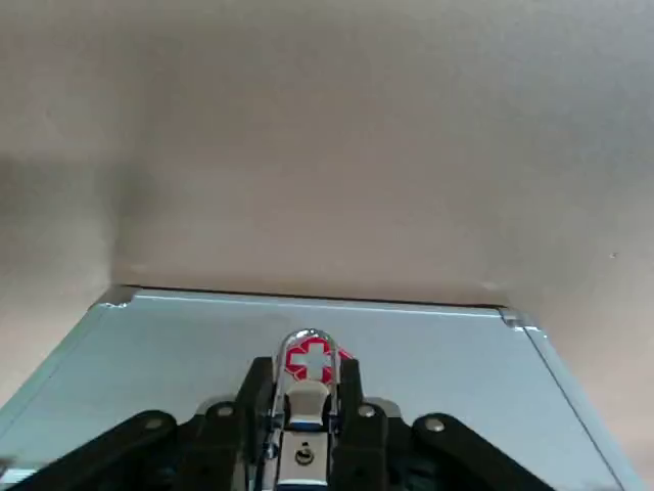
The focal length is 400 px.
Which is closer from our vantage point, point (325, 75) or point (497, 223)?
point (325, 75)

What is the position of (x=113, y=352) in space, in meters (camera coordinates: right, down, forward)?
(-0.099, 0.046, 0.181)

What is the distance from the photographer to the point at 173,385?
16.7cm

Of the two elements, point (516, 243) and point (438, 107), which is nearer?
point (438, 107)

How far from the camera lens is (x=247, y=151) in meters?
0.191

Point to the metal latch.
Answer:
[304, 408]

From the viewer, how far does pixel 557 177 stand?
0.193 metres

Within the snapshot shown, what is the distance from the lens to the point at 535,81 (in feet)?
0.565

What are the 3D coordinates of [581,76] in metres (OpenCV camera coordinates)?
(0.110, -0.076, 0.170)

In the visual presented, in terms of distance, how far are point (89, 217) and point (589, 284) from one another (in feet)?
0.913

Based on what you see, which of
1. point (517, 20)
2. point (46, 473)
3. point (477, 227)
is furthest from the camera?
point (477, 227)

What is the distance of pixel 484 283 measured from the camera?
225 mm

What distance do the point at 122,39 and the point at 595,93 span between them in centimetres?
20.7

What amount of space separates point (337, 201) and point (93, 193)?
0.126m

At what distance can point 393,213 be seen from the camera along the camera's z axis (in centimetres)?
20.5

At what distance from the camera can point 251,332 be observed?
197 millimetres

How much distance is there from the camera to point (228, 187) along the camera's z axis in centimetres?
20.0

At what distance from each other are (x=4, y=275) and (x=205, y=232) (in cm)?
12.7
